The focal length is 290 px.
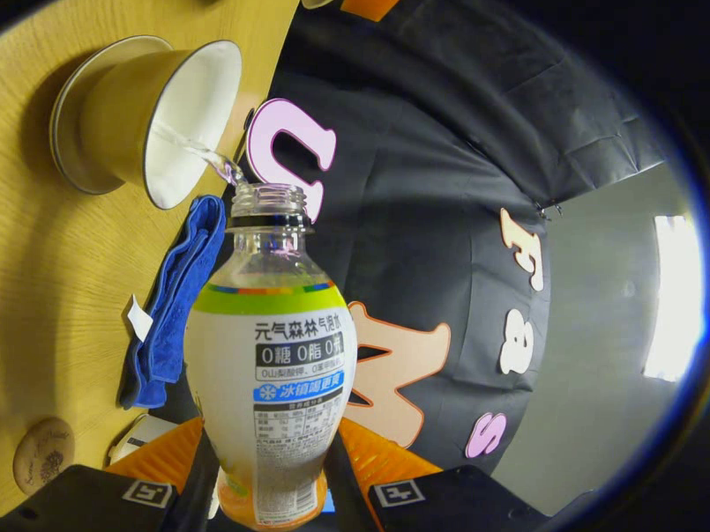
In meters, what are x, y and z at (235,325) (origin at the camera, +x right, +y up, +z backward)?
(-0.033, -0.019, -0.073)

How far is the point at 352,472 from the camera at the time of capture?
0.08 metres

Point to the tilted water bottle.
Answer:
[269, 387]

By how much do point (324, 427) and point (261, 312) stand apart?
5.5cm

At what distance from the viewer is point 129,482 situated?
3.9cm

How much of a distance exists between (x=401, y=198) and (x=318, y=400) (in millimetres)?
879

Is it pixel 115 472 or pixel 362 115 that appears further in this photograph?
pixel 362 115

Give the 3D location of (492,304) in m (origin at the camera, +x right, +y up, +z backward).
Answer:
(0.481, -0.132, -0.890)

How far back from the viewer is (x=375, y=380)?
0.65m

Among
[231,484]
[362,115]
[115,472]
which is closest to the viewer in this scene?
[115,472]

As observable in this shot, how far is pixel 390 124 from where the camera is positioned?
3.000 feet

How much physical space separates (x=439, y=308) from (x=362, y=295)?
0.818ft

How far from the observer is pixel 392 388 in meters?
0.67

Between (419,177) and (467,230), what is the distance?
0.27 m

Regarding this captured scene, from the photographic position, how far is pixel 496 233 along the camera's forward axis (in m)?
1.03

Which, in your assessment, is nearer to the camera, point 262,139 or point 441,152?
point 262,139

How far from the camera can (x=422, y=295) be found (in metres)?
0.79

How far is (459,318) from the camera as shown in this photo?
0.82 m
